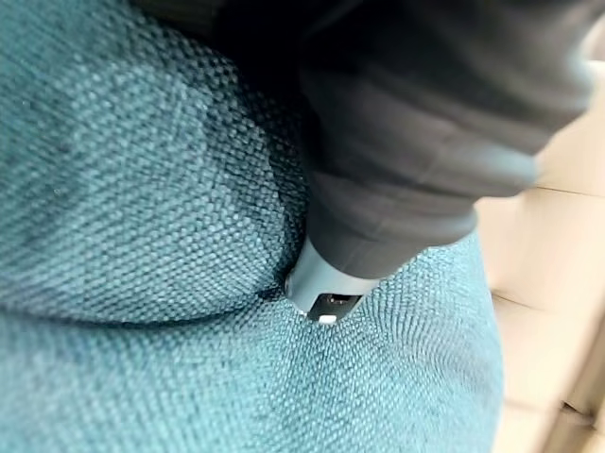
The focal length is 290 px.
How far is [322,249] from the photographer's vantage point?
0.297 ft

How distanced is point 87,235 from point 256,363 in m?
0.063

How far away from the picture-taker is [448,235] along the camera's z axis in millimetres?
82

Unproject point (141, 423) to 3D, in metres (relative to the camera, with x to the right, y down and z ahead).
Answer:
(-0.048, 0.052, 0.085)

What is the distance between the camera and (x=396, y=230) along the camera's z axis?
8.0 centimetres

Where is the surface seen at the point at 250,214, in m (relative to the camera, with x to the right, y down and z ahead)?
(-0.019, -0.009, 0.094)

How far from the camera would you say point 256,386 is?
0.102 metres

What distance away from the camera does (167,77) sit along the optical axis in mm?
80

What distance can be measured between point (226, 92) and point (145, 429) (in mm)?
100

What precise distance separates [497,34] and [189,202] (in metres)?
0.078

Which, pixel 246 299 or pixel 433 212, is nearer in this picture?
pixel 433 212

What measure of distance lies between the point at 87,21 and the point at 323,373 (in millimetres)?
124

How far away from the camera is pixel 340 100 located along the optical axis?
0.061 metres

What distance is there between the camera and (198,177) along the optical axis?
8.6 cm

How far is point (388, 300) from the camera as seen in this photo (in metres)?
0.119

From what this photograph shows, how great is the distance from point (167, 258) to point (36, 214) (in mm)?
32

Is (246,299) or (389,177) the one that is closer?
(389,177)

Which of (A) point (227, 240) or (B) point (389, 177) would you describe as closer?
(B) point (389, 177)

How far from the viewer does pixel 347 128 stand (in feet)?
0.208

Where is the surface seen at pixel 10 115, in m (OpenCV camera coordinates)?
(-0.073, -0.031, 0.072)
